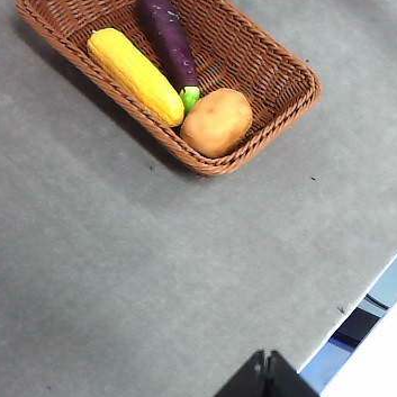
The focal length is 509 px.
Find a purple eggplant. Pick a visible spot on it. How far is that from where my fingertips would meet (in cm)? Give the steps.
Where the fingertips would meet: at (265, 368), depth ≈ 13.3 cm
Purple eggplant: at (169, 33), depth ≈ 58.2 cm
Forward = object depth − fingertip depth = 58.2 − 13.3 = 44.9 cm
Right of the fingertips ≈ -11.0 cm
Down from the fingertips ≈ -29.0 cm
Total distance = √(forward² + right² + down²) = √(44.9² + (-11.0)² + (-29.0)²) = 54.6 cm
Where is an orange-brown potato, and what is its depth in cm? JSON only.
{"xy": [215, 120], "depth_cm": 54.5}
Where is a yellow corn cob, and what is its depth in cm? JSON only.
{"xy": [135, 77], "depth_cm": 53.9}
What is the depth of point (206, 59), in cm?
62.7
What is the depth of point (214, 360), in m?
0.467
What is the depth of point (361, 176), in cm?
60.9
